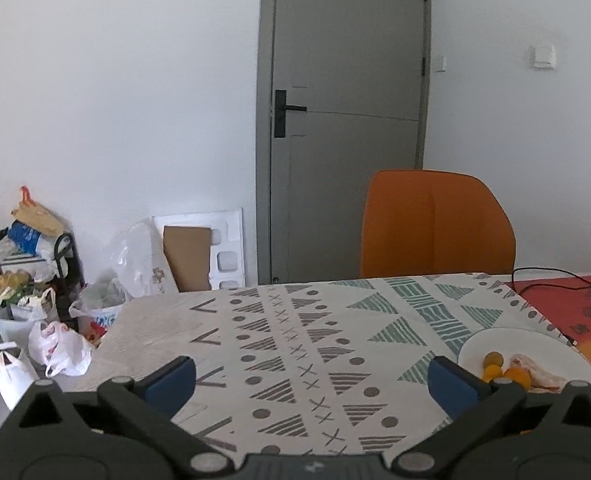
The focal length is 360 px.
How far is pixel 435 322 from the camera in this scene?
0.478 metres

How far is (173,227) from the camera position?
165.6 centimetres

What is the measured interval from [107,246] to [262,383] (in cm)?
148.2

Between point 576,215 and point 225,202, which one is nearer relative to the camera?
point 576,215

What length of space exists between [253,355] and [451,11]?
1.757 m

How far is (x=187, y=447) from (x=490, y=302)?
0.595m

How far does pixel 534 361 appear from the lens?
366mm

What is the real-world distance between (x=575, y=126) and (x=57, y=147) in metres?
2.161

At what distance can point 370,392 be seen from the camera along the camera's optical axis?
356 mm

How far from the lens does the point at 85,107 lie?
142.1 cm

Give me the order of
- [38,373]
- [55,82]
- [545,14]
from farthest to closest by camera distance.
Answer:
[55,82], [38,373], [545,14]

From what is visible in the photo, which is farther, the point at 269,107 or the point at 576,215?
the point at 269,107

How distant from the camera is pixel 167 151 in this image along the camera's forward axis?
1.580 m

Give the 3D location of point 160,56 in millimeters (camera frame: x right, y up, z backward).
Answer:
(-640, 875, -1419)

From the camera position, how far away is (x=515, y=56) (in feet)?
3.291

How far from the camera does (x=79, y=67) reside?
4.411 ft

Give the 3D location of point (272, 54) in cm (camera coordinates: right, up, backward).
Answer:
(-11.5, 87.6, -149.7)
